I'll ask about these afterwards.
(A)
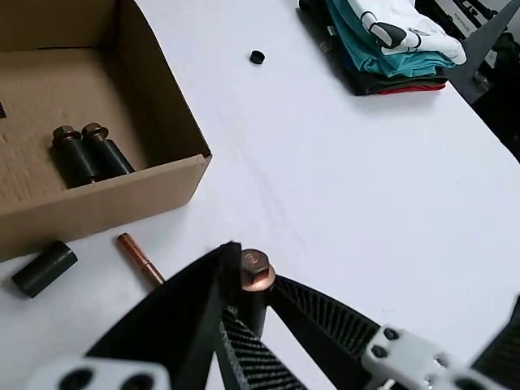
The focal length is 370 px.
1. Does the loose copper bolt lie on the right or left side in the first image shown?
left
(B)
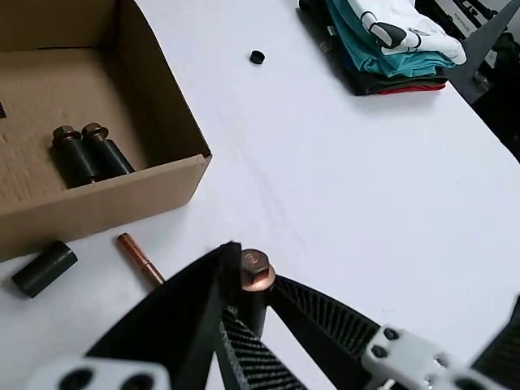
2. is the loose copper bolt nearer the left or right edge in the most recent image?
left
